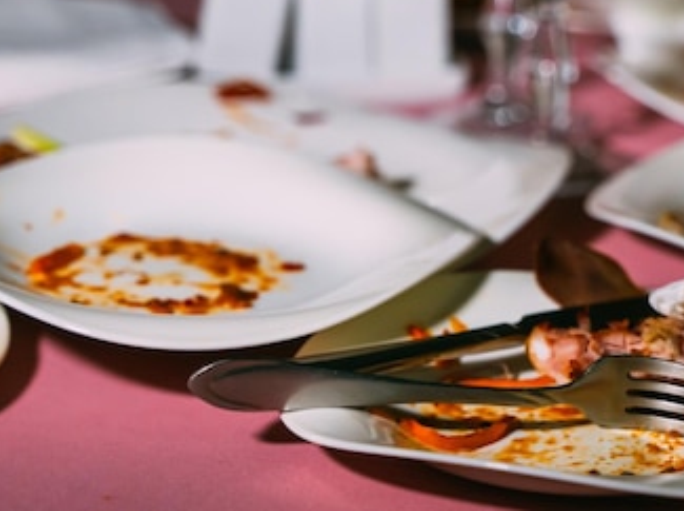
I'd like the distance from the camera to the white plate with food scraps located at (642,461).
828 mm.
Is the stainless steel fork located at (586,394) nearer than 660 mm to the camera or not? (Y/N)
N.
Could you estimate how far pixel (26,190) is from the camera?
969 mm.
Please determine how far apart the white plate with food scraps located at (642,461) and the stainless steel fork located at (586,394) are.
31 mm.
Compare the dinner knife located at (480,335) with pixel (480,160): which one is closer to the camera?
The dinner knife located at (480,335).
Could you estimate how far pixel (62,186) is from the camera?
979 mm.
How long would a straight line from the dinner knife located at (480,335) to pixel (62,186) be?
193 mm.
